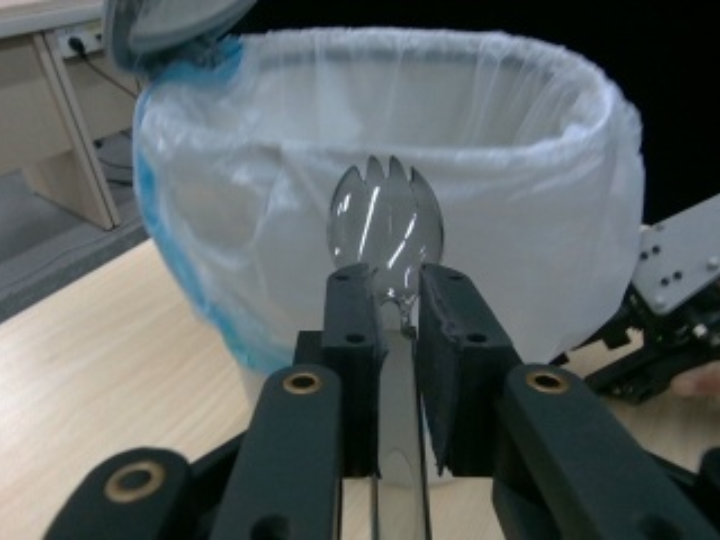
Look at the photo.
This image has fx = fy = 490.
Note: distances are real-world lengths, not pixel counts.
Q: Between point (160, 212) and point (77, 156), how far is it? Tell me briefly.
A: Roughly 63.4 inches in a straight line.
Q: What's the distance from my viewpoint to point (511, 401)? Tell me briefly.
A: 2.7 inches, roughly.
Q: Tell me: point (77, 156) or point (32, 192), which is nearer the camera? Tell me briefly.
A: Point (77, 156) is nearer.
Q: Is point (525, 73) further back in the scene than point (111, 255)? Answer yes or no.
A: no
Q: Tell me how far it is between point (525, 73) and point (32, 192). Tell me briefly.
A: Estimated: 86.4 inches.
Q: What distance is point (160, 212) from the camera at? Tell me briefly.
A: I'd estimate 8.7 inches.
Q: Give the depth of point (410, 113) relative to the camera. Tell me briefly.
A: I'd estimate 13.4 inches.
